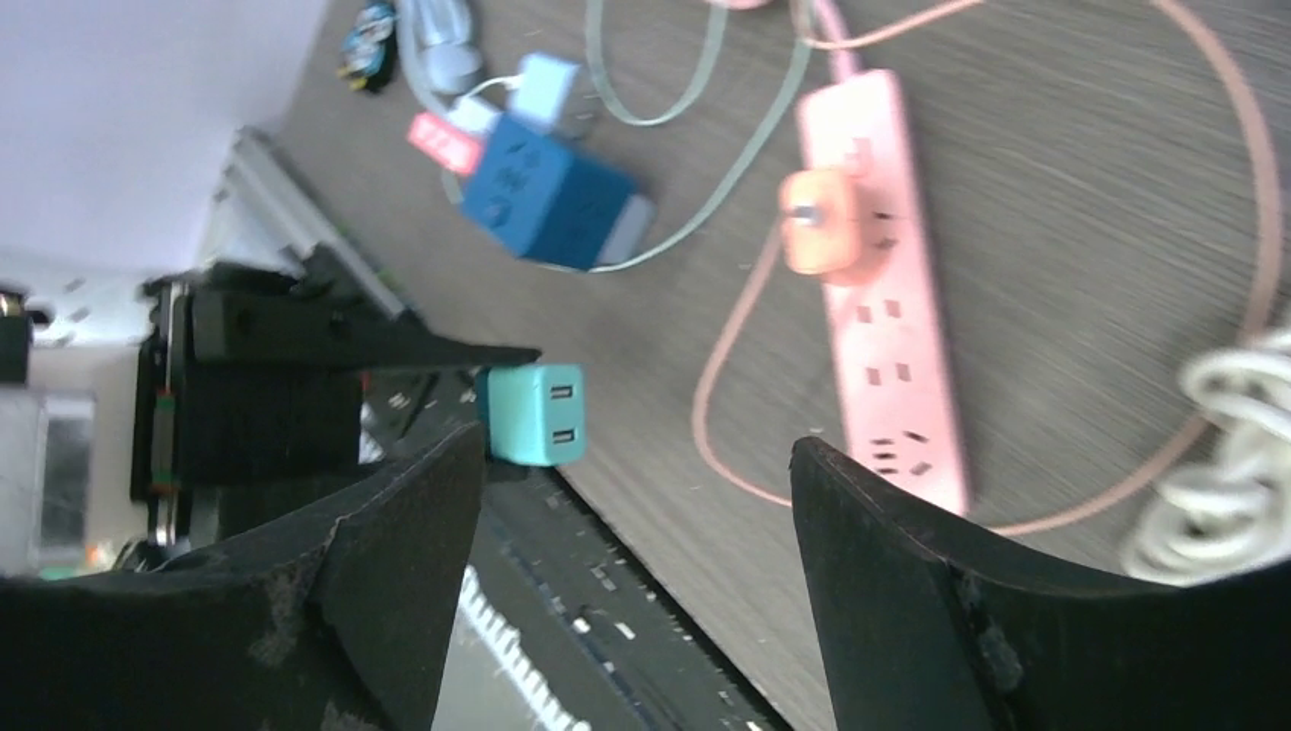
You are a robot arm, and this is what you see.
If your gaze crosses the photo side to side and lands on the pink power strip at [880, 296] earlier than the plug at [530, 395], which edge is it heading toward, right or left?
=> left
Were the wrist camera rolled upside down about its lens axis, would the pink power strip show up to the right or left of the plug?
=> left
